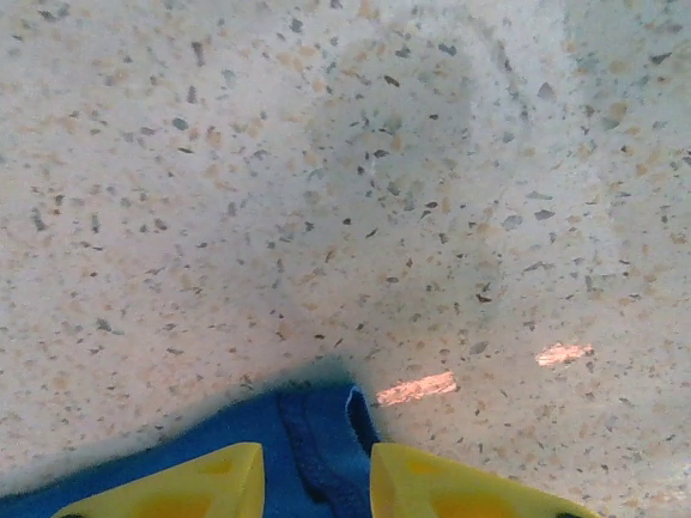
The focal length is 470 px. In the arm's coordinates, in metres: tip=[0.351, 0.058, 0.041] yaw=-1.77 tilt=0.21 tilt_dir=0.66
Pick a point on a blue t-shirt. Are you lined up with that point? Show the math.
Blue t-shirt: at (308, 480)
Spot straight below the gripper: (331, 400)
Offset right in the picture ≈ -0.006 m
Offset up in the picture ≈ -0.023 m
Picture right, in the arm's axes = (cos(yaw), sin(yaw)) = (cos(-1.77), sin(-1.77)) = (-0.198, -0.980)
Picture up, in the arm's axes = (-sin(yaw), cos(yaw)) = (0.980, -0.198)
Move = offset right · picture right + offset up · picture up = -0.006 · (-0.198, -0.980) + (-0.023) · (0.980, -0.198) = (-0.021, 0.010) m
Goal = tip + move = (0.351, 0.058) + (-0.021, 0.010) = (0.330, 0.068) m
Distance to move = √((-0.021)² + 0.010²) = 0.023 m
Lined up (within 0.02 m)? 0.023 ≥ 0.02, so no
